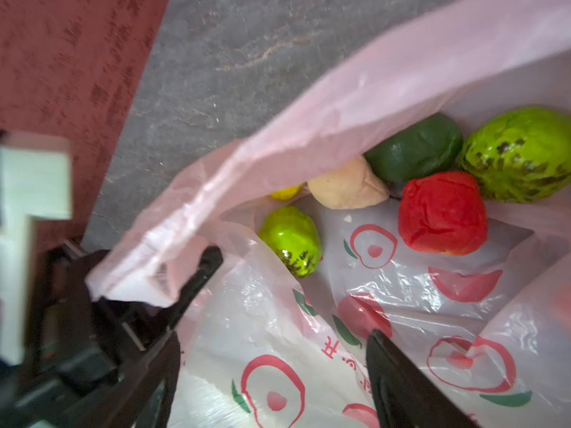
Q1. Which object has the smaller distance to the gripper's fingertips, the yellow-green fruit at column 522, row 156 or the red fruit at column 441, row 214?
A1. the red fruit

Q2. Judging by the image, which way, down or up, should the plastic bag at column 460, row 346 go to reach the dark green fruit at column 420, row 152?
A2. up

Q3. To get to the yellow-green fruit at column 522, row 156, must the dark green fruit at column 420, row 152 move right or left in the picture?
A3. right

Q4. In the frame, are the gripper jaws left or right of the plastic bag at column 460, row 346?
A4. left

